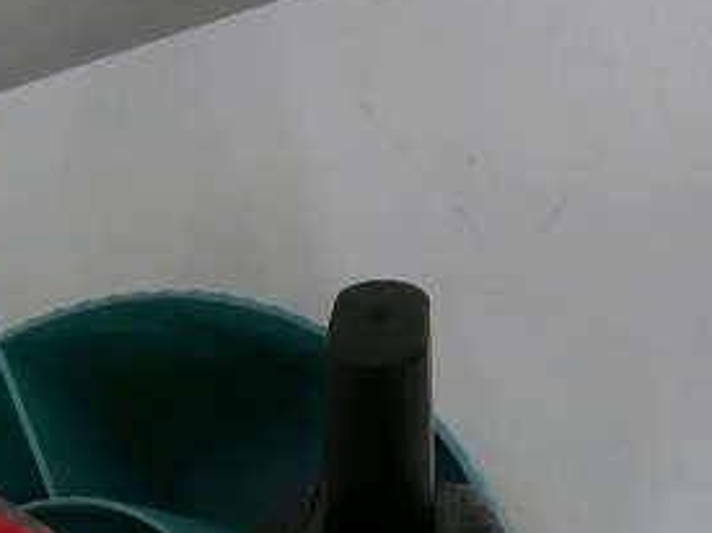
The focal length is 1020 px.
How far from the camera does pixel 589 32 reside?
30.6 cm

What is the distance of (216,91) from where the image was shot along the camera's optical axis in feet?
1.088

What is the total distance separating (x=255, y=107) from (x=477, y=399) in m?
0.118

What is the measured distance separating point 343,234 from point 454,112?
0.050 meters

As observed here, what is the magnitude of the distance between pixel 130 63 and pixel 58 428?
16.2 centimetres

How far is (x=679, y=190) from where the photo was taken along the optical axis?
11.11 inches

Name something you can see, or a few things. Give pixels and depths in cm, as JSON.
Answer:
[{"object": "teal cup", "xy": [151, 415], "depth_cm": 26.5}, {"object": "black marker", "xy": [376, 386], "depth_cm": 10.7}]

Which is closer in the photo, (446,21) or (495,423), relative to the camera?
(495,423)

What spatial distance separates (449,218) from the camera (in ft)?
0.975

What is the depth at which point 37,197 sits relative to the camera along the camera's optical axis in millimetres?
336

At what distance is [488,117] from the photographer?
305mm

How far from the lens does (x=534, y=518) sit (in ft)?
0.861

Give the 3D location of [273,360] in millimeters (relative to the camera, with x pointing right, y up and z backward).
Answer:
(-20, -23, -247)

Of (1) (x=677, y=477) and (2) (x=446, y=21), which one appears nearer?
(1) (x=677, y=477)

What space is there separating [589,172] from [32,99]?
0.185 metres

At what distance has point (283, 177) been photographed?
0.315 meters

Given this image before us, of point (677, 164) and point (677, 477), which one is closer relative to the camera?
point (677, 477)

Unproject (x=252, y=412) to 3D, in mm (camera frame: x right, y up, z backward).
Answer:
(-28, -40, -276)
